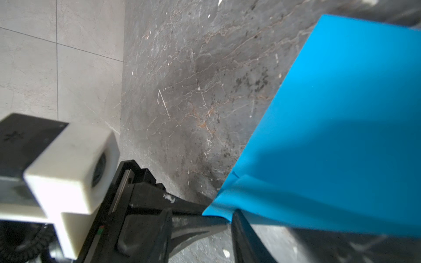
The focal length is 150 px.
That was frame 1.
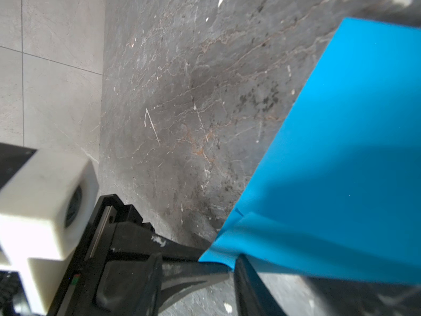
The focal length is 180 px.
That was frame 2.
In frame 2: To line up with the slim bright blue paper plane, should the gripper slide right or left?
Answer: Right
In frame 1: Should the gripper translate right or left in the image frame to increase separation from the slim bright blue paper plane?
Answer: Left
